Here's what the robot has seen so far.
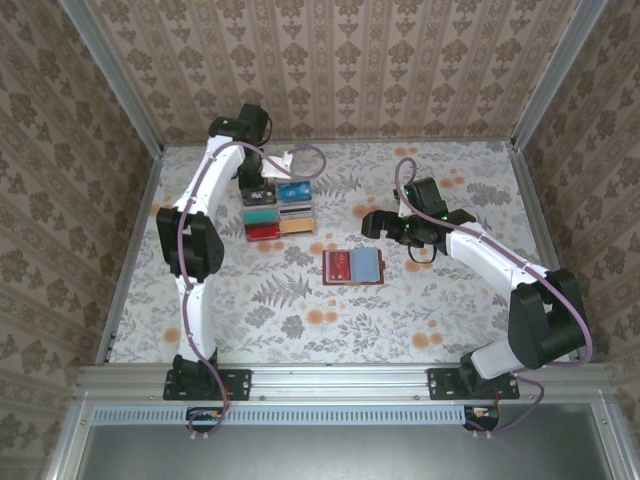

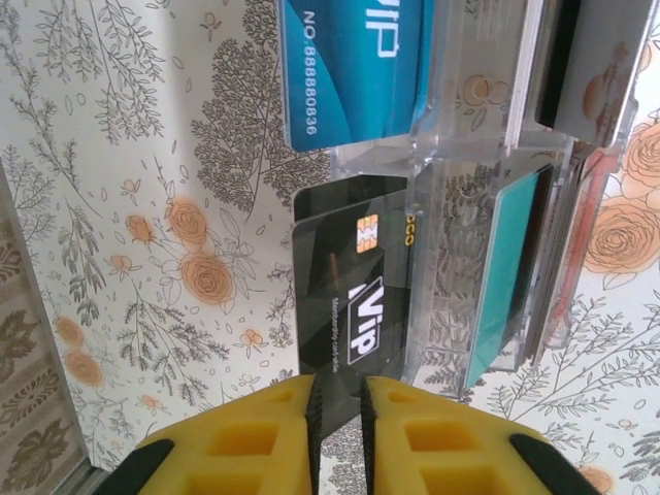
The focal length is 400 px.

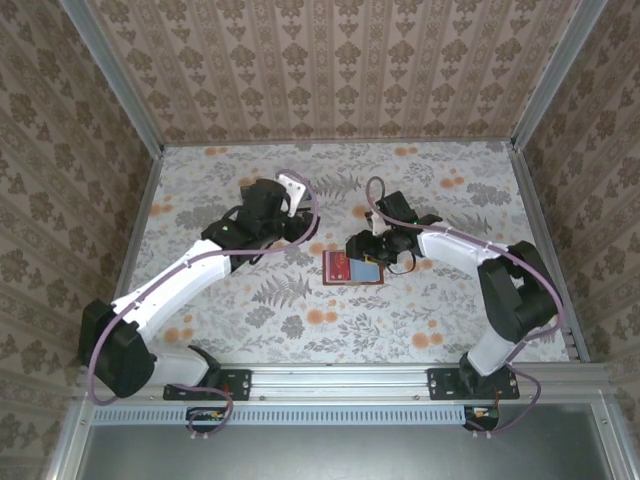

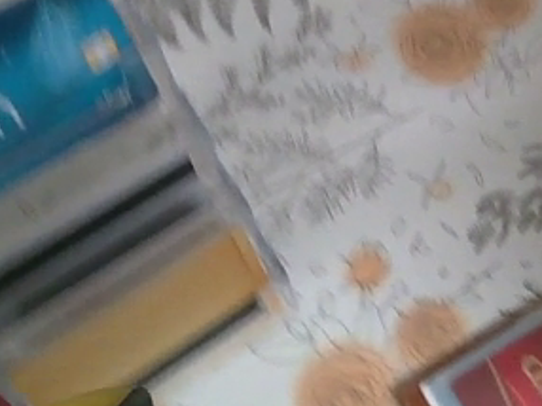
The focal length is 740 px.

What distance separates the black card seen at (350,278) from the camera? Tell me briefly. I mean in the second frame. 12.2cm or so.
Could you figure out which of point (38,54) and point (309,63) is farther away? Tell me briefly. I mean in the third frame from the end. The more distant is point (38,54).
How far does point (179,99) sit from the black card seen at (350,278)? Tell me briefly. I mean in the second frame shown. My estimate is 16.3cm.
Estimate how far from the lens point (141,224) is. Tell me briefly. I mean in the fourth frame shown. 26.4cm.
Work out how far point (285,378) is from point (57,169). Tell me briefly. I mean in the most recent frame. My estimate is 11.8cm.
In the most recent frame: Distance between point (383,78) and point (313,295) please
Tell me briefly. I'd say 10.9cm.
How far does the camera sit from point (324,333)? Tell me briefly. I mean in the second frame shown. Maybe 12.2cm.
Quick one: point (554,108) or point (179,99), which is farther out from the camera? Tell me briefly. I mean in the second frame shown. My answer is point (179,99).
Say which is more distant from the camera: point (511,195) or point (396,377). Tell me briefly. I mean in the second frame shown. I'd go with point (396,377).
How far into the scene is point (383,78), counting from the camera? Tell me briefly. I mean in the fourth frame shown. Estimated at 34.5cm.
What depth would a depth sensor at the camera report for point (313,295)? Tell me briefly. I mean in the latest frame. Close to 31.0cm.
